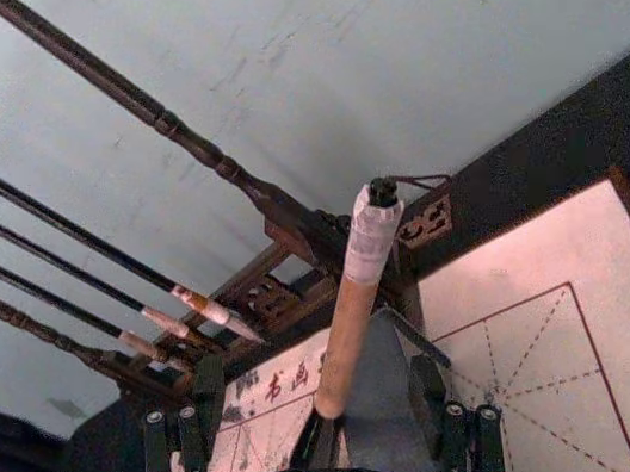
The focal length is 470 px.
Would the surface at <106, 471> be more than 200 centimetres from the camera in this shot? No.
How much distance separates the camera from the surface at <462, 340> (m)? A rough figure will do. 0.28 metres.
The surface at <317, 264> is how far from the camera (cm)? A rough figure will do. About 28 centimetres from the camera.
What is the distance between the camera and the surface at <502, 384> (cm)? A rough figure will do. Its depth is about 25 centimetres.
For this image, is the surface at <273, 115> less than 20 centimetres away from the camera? No.
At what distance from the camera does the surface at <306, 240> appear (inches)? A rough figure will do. Estimated at 11 inches.
